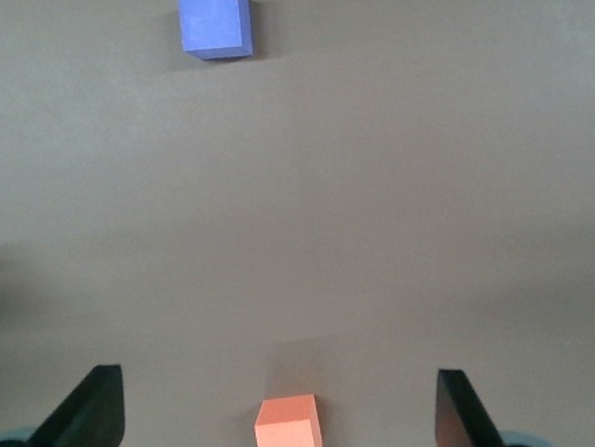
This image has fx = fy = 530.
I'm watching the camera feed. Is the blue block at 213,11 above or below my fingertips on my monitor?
above
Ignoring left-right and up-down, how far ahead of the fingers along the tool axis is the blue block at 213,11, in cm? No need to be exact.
roughly 37 centimeters
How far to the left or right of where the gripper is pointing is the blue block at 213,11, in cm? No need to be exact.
9 centimeters left
